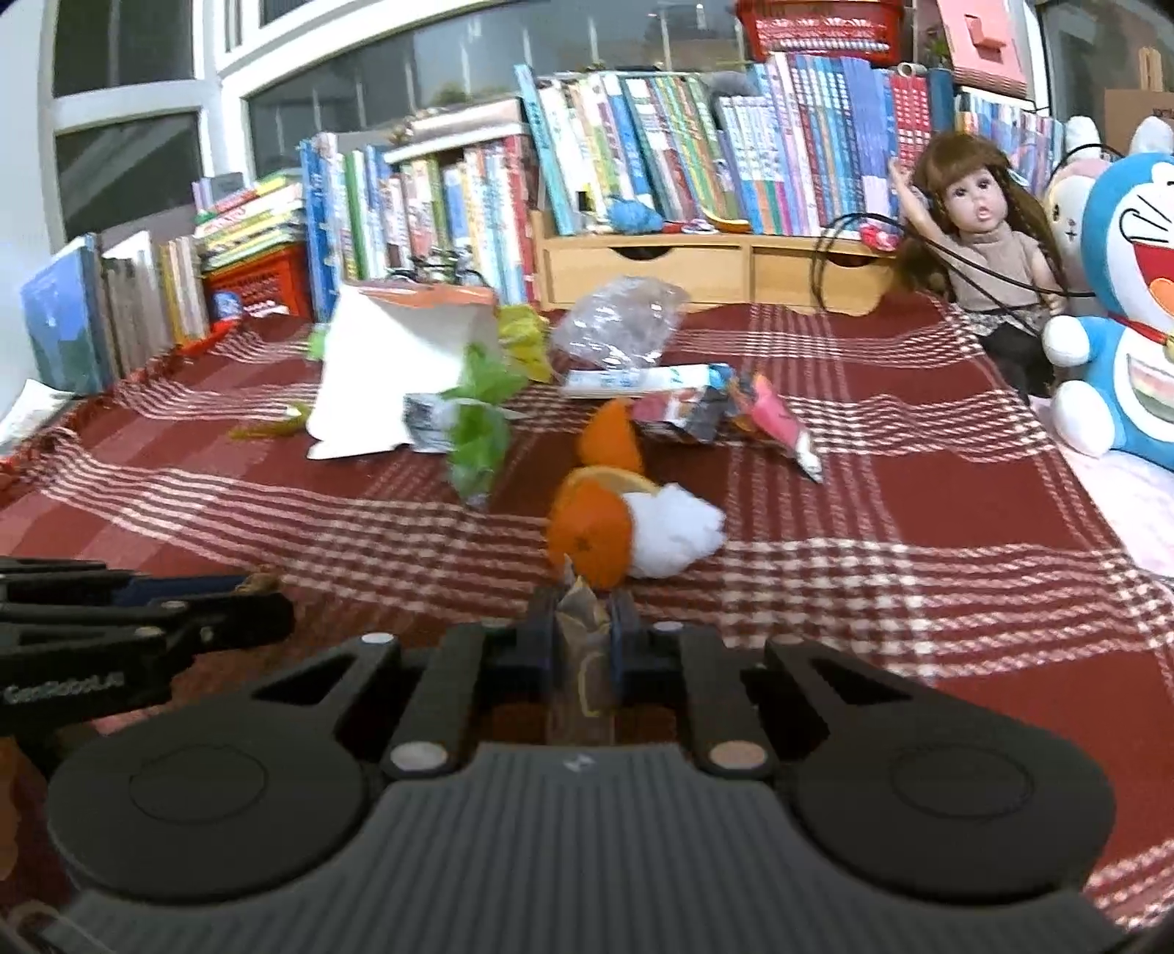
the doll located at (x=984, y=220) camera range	37.1 centimeters.
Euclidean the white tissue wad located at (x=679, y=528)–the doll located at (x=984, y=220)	45.8 centimeters.
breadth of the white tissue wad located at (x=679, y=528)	3.4 centimeters.
